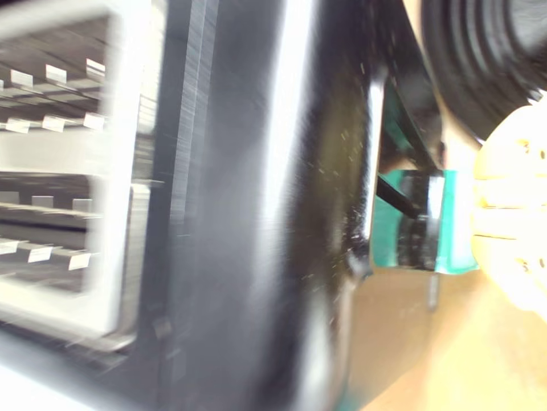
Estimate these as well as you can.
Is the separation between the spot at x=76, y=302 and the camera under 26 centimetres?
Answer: yes
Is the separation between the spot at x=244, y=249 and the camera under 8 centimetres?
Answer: no
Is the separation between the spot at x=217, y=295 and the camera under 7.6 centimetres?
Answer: no
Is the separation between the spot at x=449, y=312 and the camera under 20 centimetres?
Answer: no
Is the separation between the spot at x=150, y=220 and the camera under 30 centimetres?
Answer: yes
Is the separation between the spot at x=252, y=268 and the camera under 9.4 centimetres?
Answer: no
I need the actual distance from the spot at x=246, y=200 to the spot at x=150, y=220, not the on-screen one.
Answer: ~4.1 centimetres
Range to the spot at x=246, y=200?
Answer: ~12.7 centimetres
